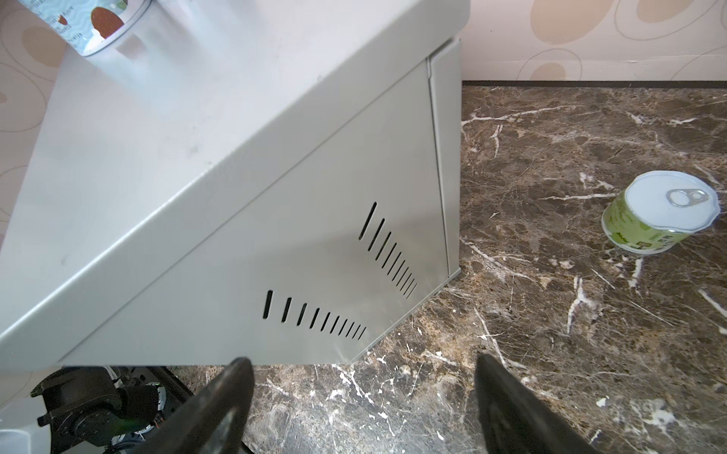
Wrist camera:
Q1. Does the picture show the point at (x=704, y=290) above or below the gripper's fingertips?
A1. Above.

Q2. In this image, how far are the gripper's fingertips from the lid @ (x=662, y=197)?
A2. 15.7 in.

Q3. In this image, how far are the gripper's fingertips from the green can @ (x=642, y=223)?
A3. 14.7 in.

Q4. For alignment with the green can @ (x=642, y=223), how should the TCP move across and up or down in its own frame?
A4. Right 12.5 in, down 1.6 in.

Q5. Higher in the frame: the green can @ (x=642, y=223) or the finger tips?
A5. The green can @ (x=642, y=223).

